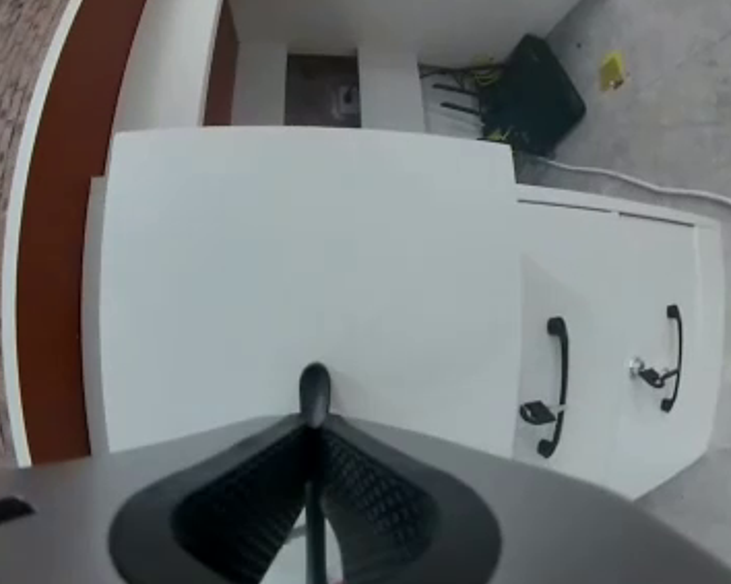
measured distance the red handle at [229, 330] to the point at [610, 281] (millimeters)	not in frame
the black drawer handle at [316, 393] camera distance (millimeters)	116
